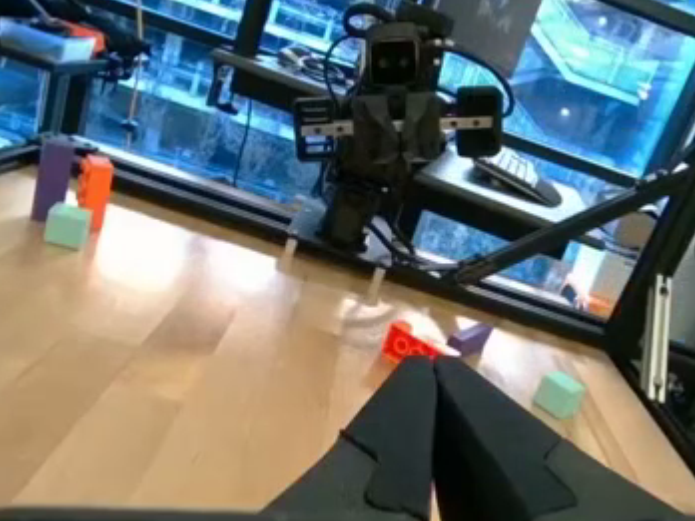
> At what distance from the camera does the point at [482, 492] appear? I need it in centimetres.
7.1 cm
> Estimate the distance between the camera and the point at [238, 340]. I need it in centimetres.
52.7 cm
> camera-to-point at [158, 10] minus camera-to-point at [66, 410]? I need it in centimetres.
298.7 cm
